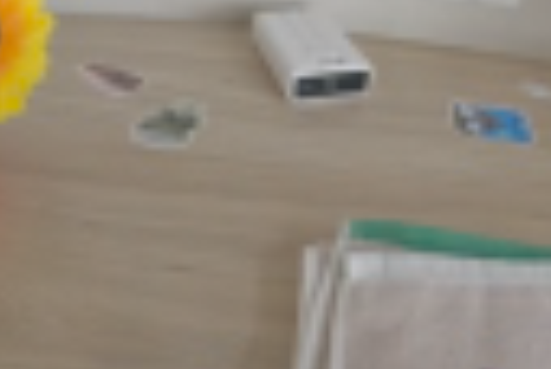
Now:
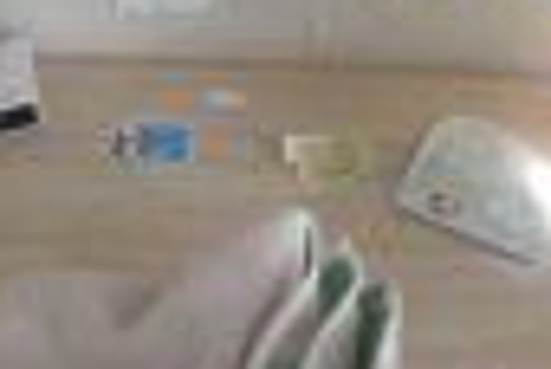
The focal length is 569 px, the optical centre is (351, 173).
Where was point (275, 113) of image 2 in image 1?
out of view
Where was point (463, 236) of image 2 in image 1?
out of view
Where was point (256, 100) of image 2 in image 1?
out of view
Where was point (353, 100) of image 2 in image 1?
out of view
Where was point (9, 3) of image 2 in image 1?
out of view
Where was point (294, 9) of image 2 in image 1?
out of view
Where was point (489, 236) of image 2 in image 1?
out of view
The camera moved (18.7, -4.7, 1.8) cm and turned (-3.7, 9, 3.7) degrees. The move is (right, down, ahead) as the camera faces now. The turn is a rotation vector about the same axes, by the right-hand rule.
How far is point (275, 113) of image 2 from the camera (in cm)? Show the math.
In image 1: out of view, so can't triangulate
Depth ≈ 46.3 cm
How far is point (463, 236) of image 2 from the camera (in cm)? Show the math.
In image 1: out of view, so can't triangulate
Depth ≈ 39.2 cm
